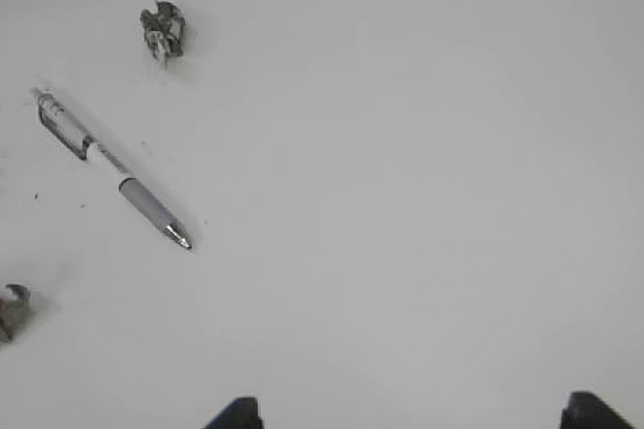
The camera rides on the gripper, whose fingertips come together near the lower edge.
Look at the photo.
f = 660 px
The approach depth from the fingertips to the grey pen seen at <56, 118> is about 304mm.
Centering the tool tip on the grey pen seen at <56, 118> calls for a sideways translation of 202mm left.
